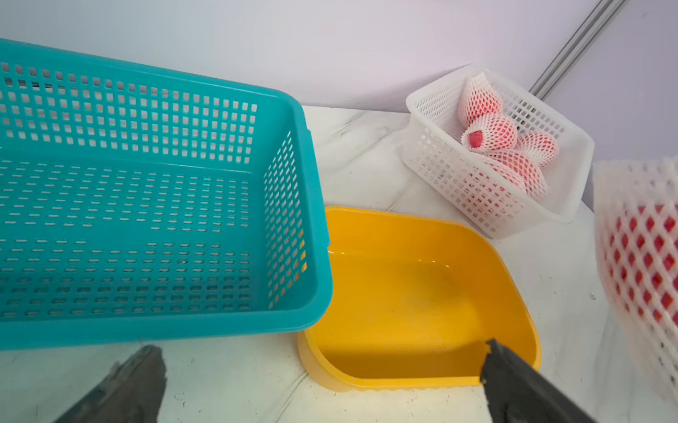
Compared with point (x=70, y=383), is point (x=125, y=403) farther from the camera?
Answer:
no
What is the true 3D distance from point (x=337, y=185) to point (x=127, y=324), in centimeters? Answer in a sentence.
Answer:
Taking depth into account, point (x=337, y=185) and point (x=127, y=324) are 31.7 cm apart.
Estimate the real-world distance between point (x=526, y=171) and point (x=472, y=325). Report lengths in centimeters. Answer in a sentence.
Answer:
The distance separating point (x=526, y=171) and point (x=472, y=325) is roughly 26.1 cm.
